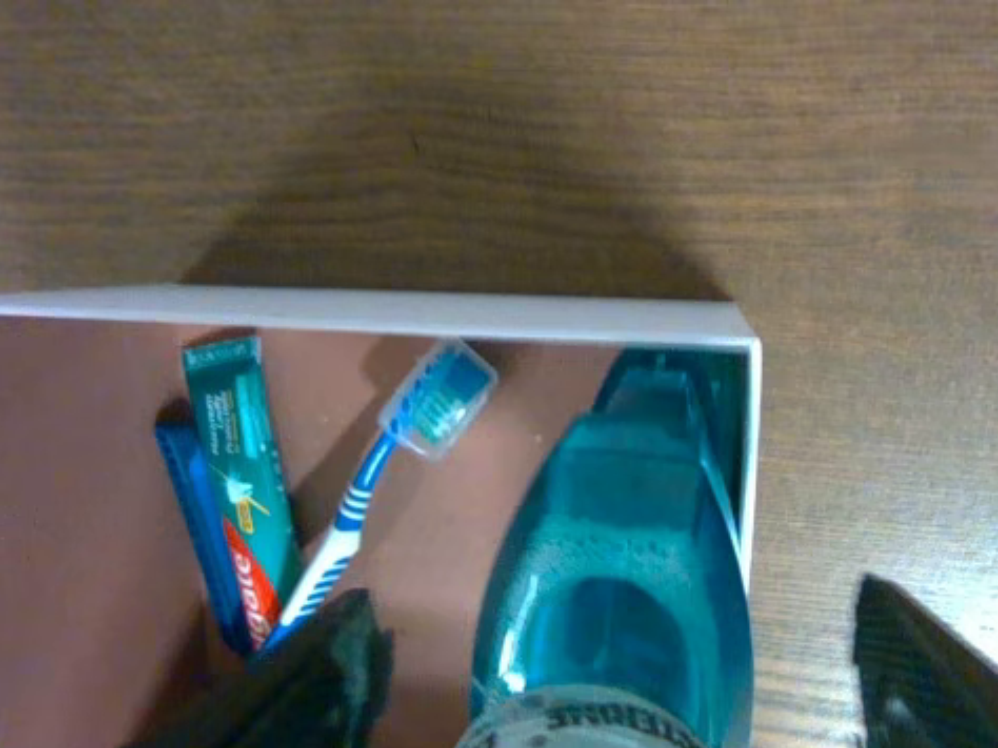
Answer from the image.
Q: If the toothpaste tube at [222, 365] shifted slightly right in the frame, would the horizontal distance between the toothpaste tube and the teal Listerine bottle at [615, 641] shrink? Return JSON.
A: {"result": "yes"}
Q: Would an on-camera flash light the teal Listerine bottle at [615, 641] less strongly than the toothpaste tube? Return JSON.
A: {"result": "no"}
Q: If you crop this photo from the top edge downward, is the toothpaste tube the last of the two to be cut away, compared with the teal Listerine bottle at [615, 641]? Return JSON.
A: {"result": "no"}
Q: Sweeping the teal Listerine bottle at [615, 641] away from the toothpaste tube means moving it which way in the image, left or right? Return JSON.
A: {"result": "right"}
